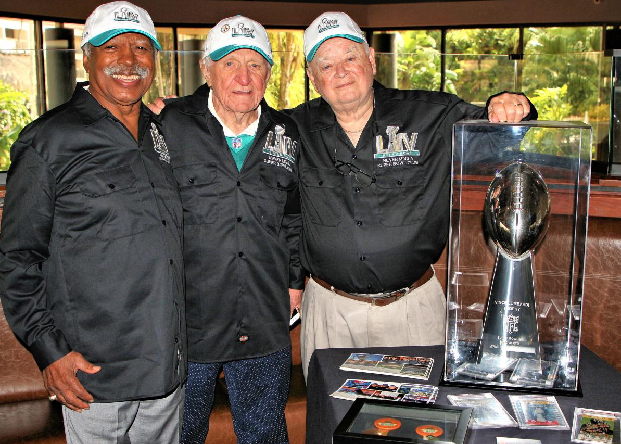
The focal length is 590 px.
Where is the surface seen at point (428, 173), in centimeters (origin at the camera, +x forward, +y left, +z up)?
(206, -41, 17)

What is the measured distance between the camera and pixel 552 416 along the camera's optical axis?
4.40 ft

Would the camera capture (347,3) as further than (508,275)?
Yes

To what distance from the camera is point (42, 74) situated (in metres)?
4.25

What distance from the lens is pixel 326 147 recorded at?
214 cm

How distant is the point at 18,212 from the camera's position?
151 centimetres

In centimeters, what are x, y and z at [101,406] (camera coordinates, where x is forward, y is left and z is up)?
(164, 58, -51)

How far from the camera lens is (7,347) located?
7.78ft

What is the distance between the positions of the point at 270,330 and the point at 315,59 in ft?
3.16

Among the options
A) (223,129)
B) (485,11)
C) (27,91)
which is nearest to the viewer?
(223,129)

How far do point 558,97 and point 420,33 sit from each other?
5.65 metres

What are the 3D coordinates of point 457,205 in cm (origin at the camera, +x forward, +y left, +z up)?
(157, -39, 4)

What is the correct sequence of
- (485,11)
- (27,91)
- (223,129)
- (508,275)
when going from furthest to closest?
1. (485,11)
2. (27,91)
3. (223,129)
4. (508,275)

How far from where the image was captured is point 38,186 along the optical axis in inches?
59.9

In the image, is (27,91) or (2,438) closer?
(2,438)

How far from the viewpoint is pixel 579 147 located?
1.48 meters

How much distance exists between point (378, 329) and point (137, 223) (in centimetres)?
94

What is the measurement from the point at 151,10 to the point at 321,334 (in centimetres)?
932

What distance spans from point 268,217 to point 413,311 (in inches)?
24.1

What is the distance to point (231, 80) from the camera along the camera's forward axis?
196 centimetres

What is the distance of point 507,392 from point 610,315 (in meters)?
1.23

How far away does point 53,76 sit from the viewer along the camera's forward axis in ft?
14.2

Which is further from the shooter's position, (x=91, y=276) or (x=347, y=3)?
(x=347, y=3)
